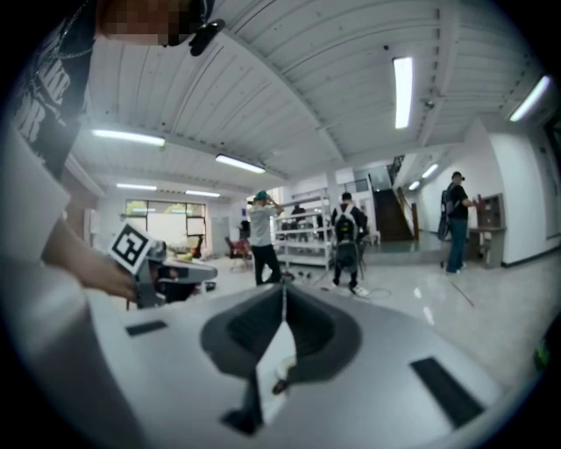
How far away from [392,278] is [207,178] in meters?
5.509

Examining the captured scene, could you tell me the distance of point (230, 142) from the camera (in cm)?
235.6

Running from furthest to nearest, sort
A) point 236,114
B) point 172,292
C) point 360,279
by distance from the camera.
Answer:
point 360,279 > point 236,114 > point 172,292

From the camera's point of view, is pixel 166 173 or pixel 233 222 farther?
pixel 233 222

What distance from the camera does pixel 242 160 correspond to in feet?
8.458

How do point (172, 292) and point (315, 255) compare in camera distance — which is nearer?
point (172, 292)

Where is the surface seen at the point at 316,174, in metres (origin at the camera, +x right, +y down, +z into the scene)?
(0.935, -1.392, 3.753)

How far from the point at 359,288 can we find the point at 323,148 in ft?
9.965

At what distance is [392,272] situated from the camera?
213.7cm

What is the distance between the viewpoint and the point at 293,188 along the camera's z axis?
19.860 ft

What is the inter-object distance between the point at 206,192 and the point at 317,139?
415.3cm

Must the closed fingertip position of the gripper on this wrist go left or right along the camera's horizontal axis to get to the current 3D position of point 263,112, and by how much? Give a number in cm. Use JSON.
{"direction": "left", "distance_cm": 33.0}

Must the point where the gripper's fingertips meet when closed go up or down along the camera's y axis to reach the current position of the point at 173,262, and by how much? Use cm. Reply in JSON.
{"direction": "down", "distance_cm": 2.6}

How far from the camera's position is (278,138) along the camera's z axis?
2.434m

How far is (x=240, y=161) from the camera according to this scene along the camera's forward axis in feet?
8.379

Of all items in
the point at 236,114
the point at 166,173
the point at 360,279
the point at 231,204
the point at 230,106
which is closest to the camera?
the point at 230,106

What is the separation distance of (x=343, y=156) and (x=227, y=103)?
2848 mm

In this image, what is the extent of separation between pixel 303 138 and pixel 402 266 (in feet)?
11.609

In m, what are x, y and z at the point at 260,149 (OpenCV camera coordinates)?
(-0.547, -1.617, 2.750)

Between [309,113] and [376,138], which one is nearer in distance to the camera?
[309,113]

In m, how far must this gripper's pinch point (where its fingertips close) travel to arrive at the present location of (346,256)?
2.040

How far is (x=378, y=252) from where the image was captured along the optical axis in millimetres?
2917

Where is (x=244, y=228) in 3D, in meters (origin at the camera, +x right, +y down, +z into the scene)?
(-1.890, 0.369, 5.932)

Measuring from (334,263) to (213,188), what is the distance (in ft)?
15.048

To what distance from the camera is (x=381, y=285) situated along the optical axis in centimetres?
176.7

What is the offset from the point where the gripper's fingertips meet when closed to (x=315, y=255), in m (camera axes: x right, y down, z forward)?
(0.925, 1.011, 3.731)

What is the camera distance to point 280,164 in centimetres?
356.8
